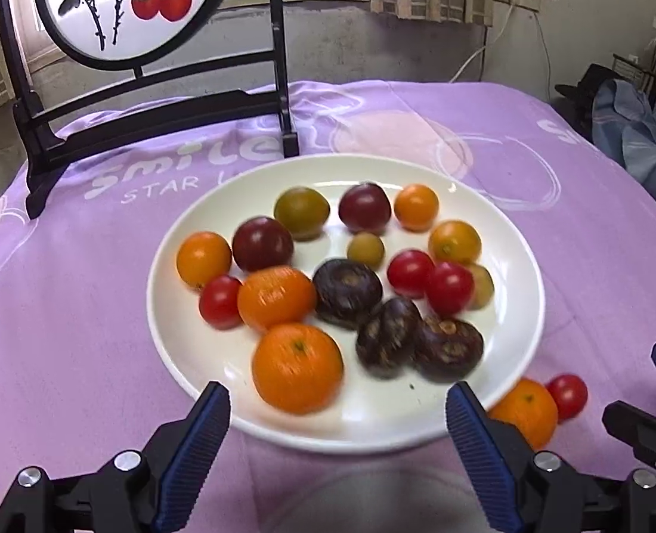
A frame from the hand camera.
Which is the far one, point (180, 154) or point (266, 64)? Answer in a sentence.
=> The more distant is point (266, 64).
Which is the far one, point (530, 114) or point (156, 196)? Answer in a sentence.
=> The more distant is point (530, 114).
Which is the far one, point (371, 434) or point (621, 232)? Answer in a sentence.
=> The more distant is point (621, 232).
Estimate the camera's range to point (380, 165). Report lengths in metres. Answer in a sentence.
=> The camera is 0.316m from point (380, 165).
